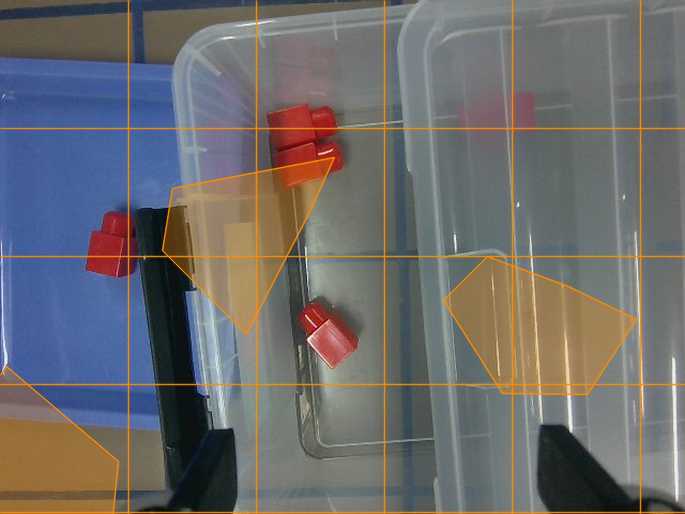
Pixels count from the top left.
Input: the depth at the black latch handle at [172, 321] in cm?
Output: 30.6
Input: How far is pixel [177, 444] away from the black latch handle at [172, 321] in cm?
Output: 7.7
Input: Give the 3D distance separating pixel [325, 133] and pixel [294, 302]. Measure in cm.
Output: 16.0
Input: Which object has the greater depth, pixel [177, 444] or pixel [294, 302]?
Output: pixel [294, 302]
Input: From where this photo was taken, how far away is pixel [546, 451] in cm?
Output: 13.8
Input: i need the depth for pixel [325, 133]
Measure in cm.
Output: 43.9
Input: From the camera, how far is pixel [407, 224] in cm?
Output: 46.3
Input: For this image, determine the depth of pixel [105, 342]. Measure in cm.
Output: 48.7
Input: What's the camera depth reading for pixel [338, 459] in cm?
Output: 49.0
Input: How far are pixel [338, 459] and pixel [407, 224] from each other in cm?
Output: 24.2
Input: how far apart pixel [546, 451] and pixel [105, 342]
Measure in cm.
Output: 45.6
